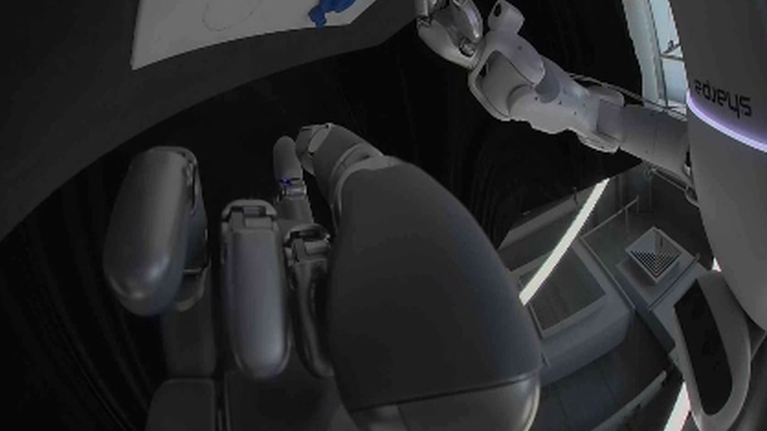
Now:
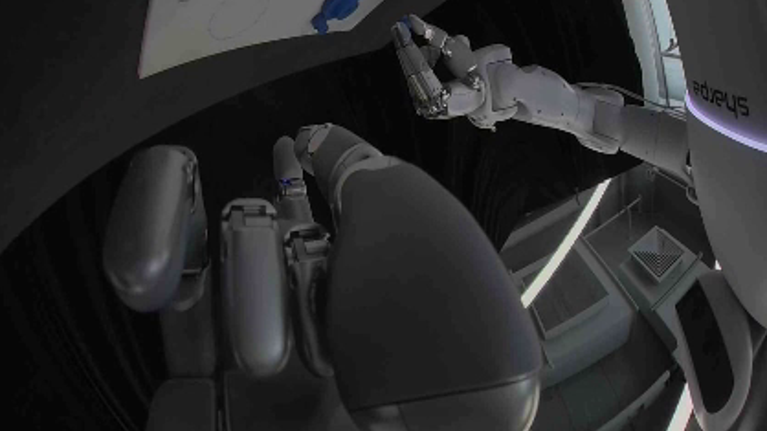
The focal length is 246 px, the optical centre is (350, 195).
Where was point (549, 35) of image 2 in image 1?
[549, 34]
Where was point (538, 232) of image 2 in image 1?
[535, 231]
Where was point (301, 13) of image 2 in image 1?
[298, 5]
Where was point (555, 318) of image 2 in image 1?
[552, 317]
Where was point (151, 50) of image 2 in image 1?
[144, 40]
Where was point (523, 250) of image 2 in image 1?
[520, 249]
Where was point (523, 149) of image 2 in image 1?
[522, 147]
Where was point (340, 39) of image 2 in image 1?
[338, 33]
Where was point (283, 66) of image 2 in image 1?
[280, 60]
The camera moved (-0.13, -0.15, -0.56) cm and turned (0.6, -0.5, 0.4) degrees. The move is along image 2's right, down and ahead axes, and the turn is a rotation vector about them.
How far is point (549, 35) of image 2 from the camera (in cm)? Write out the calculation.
Same point in image 1: (549, 34)
Lens distortion: too large to triangulate
Estimated depth ≈ 93.0 cm
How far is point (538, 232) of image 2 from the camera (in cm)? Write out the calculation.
Same point in image 1: (535, 231)
Lens distortion: too large to triangulate
Estimated depth ≈ 261.2 cm
